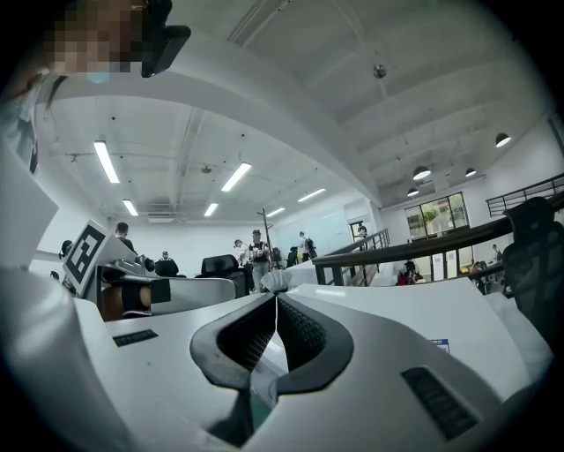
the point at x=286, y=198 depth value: 5.7 metres
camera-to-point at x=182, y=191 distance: 3.7 metres
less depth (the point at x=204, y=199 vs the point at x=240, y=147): The point at x=240, y=147
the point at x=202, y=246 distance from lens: 4.8 metres
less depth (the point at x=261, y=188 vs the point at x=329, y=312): The point at x=329, y=312
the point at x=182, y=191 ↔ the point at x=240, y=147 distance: 2.4 metres
